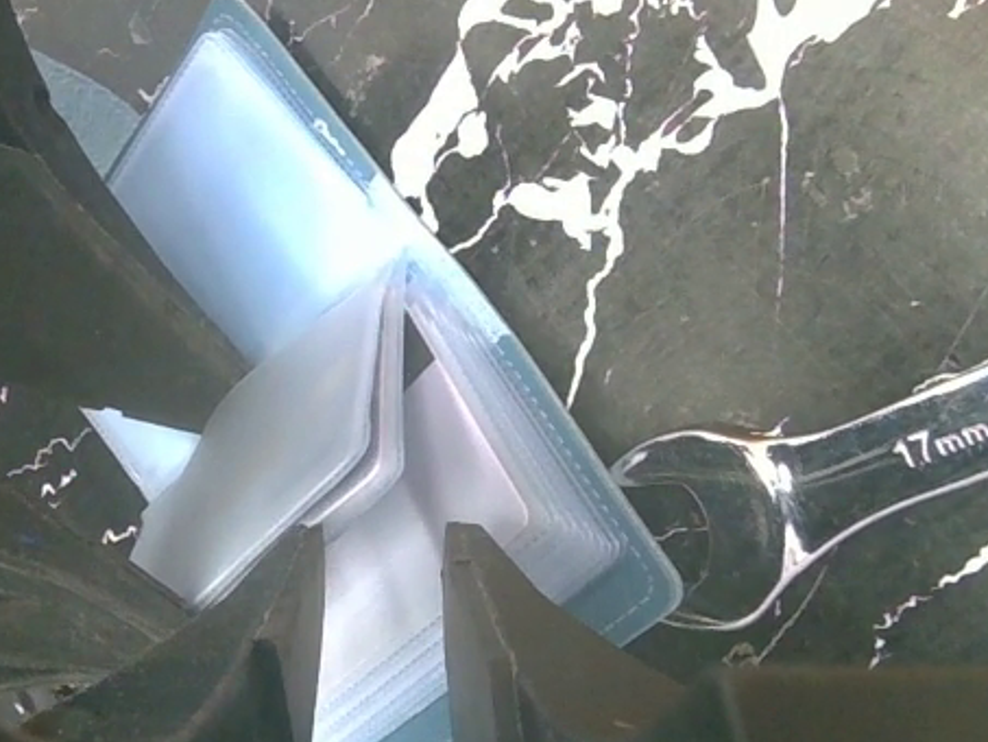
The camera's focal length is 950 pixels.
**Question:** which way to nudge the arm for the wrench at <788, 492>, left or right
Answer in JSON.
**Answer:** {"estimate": "right"}

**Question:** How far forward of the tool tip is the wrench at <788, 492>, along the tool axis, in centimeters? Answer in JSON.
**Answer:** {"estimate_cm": 0.7}

